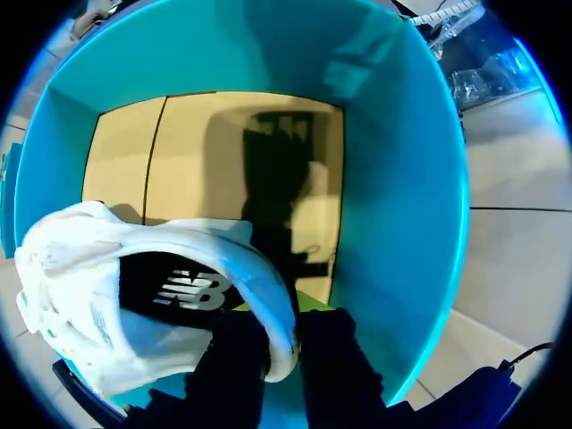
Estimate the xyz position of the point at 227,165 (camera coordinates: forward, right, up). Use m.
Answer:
(0.174, -0.055, 0.052)

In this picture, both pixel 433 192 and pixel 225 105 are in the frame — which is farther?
pixel 225 105

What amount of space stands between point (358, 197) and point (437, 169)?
3.39 inches

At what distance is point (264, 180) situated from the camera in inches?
6.98

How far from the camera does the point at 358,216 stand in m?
0.15

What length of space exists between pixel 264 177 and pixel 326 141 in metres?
0.07

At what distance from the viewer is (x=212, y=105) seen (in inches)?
6.68

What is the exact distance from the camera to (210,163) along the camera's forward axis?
0.17 meters

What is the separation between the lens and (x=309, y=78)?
0.14 meters

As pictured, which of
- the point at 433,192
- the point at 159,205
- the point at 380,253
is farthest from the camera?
the point at 159,205

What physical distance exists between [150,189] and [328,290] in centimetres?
22.1

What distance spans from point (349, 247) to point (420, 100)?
0.13 meters

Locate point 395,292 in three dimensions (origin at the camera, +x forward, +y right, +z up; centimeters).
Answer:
(8.9, 6.4, -4.2)

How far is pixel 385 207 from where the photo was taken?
109 millimetres

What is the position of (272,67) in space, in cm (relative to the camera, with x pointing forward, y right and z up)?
(13.2, -1.1, 13.9)

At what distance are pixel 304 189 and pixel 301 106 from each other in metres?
0.09

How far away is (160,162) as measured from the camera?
16.6 cm

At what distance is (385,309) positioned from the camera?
0.10 m

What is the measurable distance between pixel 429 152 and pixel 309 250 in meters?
0.14

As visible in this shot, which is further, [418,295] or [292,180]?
[292,180]

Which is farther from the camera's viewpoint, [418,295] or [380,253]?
[380,253]

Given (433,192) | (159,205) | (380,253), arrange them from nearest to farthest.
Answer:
(433,192), (380,253), (159,205)

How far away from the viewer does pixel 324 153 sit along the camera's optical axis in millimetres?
182
